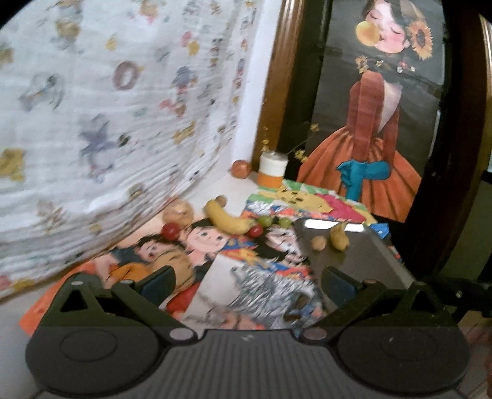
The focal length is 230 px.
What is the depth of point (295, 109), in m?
0.874
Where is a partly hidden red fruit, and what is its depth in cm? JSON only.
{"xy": [171, 230], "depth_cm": 33.6}
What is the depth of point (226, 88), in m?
0.479
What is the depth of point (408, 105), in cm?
73.6
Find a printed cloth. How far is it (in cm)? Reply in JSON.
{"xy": [120, 98], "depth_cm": 19.7}
